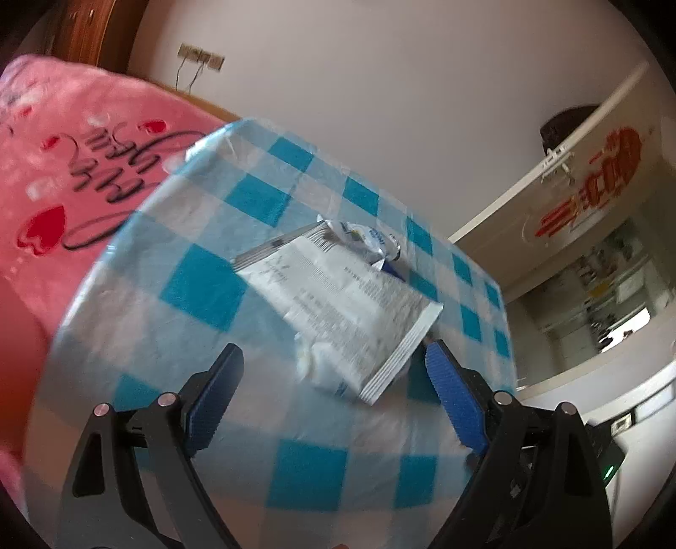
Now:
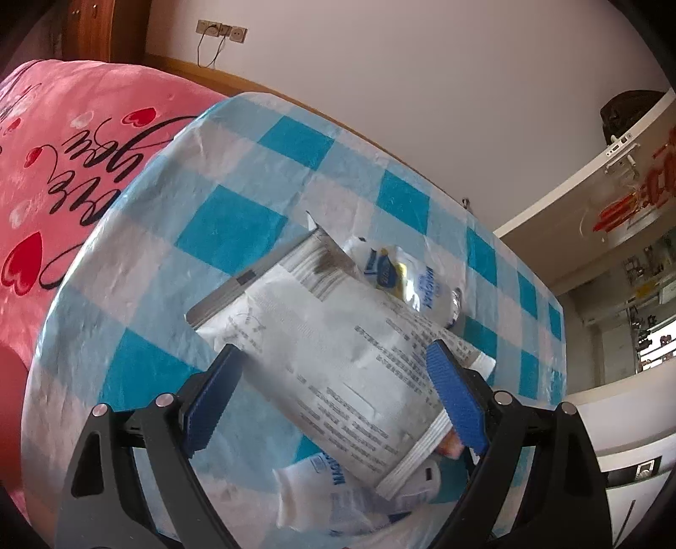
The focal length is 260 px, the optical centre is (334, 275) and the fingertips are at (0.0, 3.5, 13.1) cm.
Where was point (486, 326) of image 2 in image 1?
[426, 279]
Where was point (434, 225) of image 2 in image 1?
[382, 212]
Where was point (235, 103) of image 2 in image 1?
[248, 124]
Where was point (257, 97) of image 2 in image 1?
[260, 121]
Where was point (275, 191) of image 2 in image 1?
[282, 182]
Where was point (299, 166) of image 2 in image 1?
[295, 169]
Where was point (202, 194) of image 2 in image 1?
[238, 177]
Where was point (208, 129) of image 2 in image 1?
[234, 138]
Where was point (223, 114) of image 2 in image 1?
[242, 130]
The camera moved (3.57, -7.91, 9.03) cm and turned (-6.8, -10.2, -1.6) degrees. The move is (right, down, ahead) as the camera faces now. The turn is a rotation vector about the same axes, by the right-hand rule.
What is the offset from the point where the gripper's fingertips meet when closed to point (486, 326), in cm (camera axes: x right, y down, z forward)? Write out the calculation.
Match in image 1: (426, 279)
Lens distortion: too large to triangulate
Depth by eye: about 22.0 cm
Right of the camera: about 15.0 cm
Down from the camera: about 4.9 cm
From the fingertips = (right, down, depth) - fingertips = (15.0, 4.9, 22.0) - (0.0, 3.5, 13.1) = (15.0, 1.4, 8.9) cm
Between the fingers? no
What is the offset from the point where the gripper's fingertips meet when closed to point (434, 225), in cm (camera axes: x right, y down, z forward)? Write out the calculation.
Match in image 1: (382, 212)
Lens distortion: small
With the camera's turn undone = (382, 212) rotated by (6.8, 10.2, 1.6) degrees = (437, 176)
Shift in y = 176 - 225 = -49 px
Pixels from centre = 176 - 275 = -99 px
Depth = (focal length * move down - pixels from centre * move ahead) / shift = (260 * (-7.91) - (-99) * 9.03) / (-49) = (-2056.6 - (-893.97)) / (-49) = -1162.63 / (-49) = 23.7 cm
Right of the camera: about 9.7 cm
Down from the camera: about -5.0 cm
From the fingertips = (right, down, depth) - fingertips = (9.7, -5.0, 23.7) - (0.0, 3.5, 13.1) = (9.7, -8.5, 10.6) cm
Between the fingers? no
